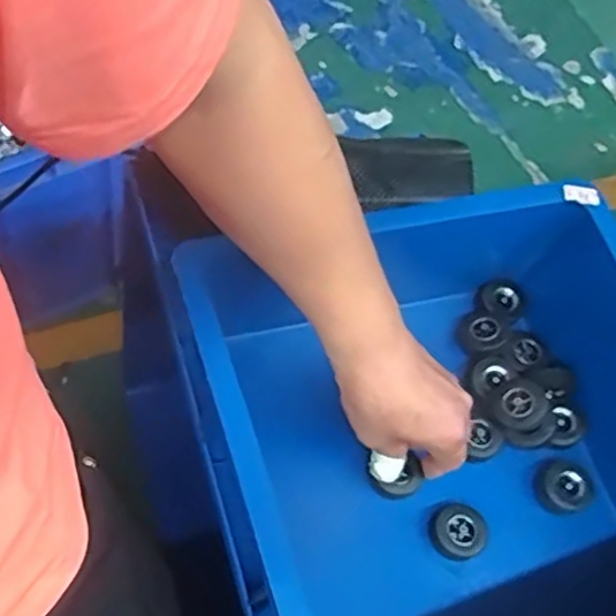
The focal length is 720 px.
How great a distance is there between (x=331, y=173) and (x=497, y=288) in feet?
0.939

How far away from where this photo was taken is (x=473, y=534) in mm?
513

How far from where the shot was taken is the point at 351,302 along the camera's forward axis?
1.363ft

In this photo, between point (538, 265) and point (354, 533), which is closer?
point (354, 533)

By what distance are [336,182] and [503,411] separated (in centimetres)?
25.5

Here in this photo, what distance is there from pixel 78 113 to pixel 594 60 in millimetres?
1546

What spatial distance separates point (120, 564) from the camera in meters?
0.379

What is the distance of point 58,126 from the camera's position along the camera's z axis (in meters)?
0.276

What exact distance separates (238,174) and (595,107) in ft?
4.491

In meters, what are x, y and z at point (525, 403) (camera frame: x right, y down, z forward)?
(0.157, 0.073, 0.554)

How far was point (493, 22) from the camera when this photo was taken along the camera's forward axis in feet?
5.361

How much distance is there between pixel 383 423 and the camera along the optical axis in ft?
1.486

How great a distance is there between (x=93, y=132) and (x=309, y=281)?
0.157 m

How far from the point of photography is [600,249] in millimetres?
551

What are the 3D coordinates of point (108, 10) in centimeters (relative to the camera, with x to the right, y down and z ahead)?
(-6.7, -9.8, 24.5)

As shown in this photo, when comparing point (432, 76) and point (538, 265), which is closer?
point (538, 265)

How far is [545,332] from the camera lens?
0.621m

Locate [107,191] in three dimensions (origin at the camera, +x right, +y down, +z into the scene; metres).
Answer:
(-0.255, -0.145, 0.902)

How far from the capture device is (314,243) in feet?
1.272

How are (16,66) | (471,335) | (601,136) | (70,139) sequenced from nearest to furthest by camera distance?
(16,66), (70,139), (471,335), (601,136)

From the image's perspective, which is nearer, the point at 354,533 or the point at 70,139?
the point at 70,139

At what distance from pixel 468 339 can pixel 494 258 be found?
0.086m

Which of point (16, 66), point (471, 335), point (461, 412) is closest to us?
point (16, 66)
